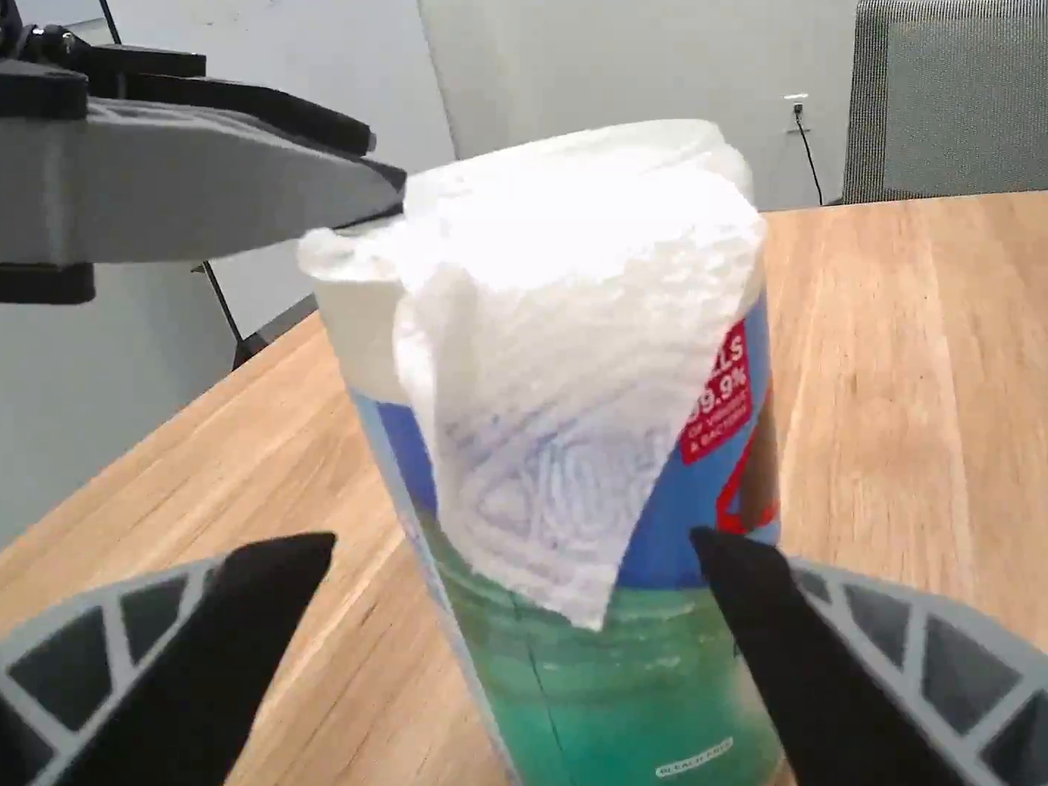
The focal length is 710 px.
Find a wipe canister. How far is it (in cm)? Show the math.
Pixel: (627, 722)
Edge pixels: (421, 564), (776, 430)
Size in pixels = √((776 - 421)² + (564 - 430)²) = 379 px
Real size ≈ 9.1 cm
Depth = focal length × real size / size in pixels = 710 × 9.1 / 379 = 17.0 cm
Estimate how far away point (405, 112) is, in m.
2.424
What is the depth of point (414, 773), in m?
0.267
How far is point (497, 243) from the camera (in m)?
0.122
